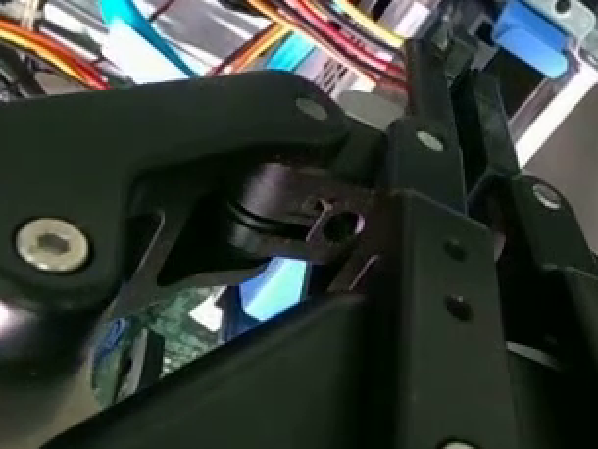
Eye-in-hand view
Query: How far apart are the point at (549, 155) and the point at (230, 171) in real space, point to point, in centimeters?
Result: Approximately 20.6cm
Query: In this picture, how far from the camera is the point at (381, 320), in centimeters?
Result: Approximately 8.4cm
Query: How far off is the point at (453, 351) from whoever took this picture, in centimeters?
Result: Approximately 7.7cm
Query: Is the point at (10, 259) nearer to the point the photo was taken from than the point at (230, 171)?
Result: Yep
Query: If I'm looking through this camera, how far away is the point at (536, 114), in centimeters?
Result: Approximately 17.3cm
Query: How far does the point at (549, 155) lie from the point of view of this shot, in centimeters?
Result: Approximately 28.0cm
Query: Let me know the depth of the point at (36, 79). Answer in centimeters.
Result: Approximately 25.8cm
